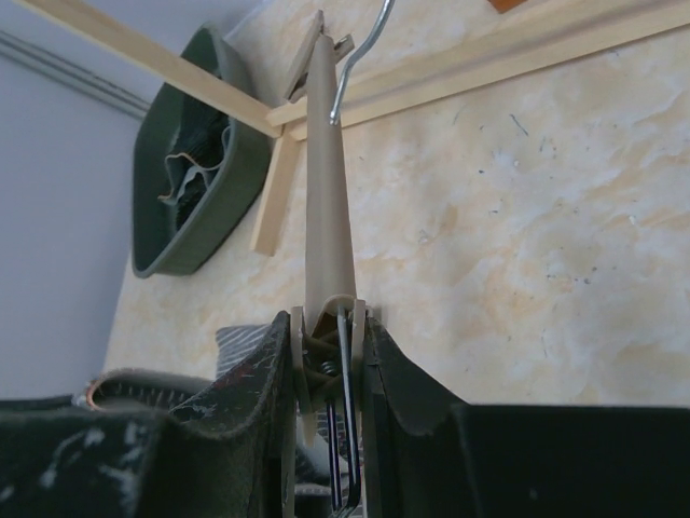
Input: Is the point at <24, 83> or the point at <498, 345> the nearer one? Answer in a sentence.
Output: The point at <498, 345> is closest.
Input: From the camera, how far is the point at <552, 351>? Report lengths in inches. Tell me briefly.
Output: About 10.1 inches from the camera.
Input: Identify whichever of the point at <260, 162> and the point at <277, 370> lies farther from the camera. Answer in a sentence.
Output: The point at <260, 162> sits farther back.
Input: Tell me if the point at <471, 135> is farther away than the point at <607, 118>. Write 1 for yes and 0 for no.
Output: 1
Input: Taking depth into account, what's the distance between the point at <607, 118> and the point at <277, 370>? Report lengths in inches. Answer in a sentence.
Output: The distance is about 10.3 inches.
